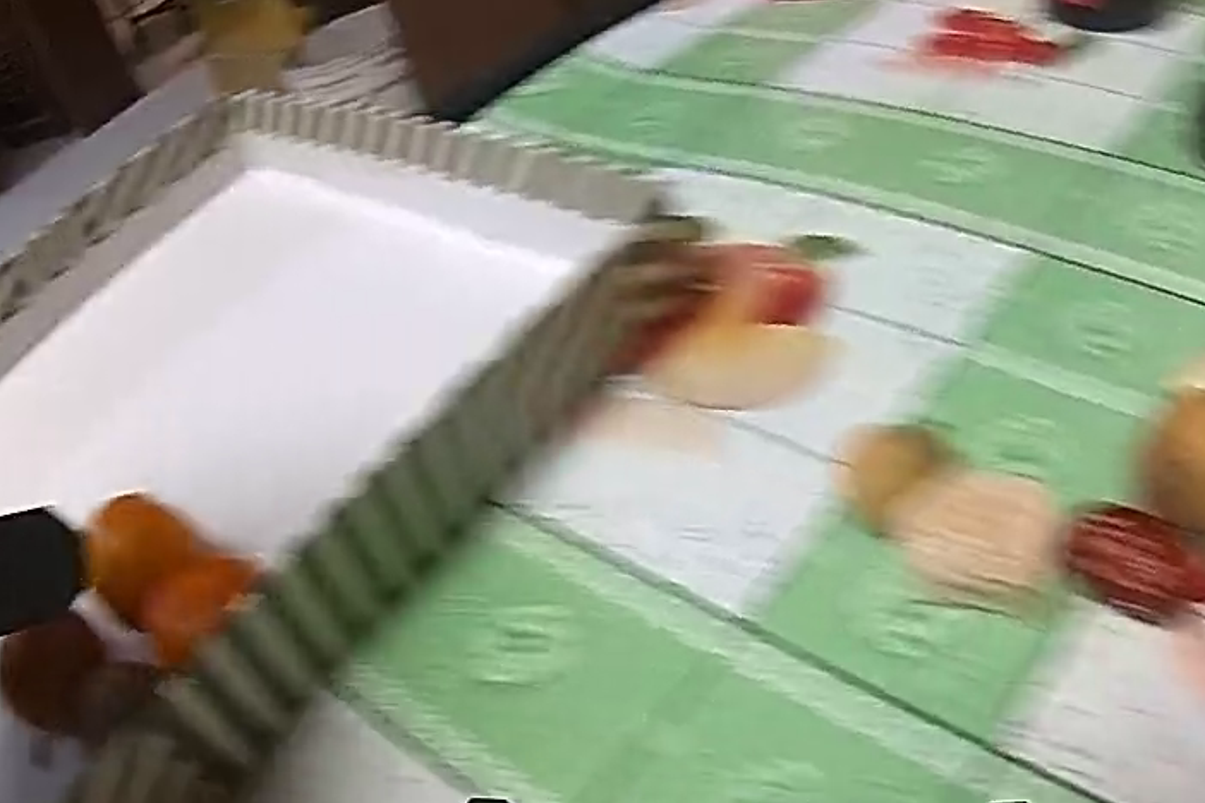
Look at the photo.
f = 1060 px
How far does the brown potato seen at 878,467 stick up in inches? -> Around 0.7 inches
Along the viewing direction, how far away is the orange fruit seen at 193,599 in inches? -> Around 8.1 inches
